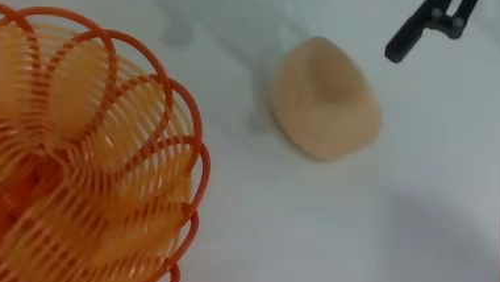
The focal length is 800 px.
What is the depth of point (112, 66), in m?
0.338
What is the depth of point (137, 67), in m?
0.342
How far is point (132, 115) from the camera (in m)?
0.337
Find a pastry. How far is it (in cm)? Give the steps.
Position in the image: (324, 100)
Edges: (287, 53), (356, 151)
Size in pixels = sqrt((356 - 287)^2 + (151 - 53)^2) = 120 px
Real size ≈ 6.4 cm
Distance = focal length * real size / size in pixels = 800 * 6.4 / 120 = 42.7 cm
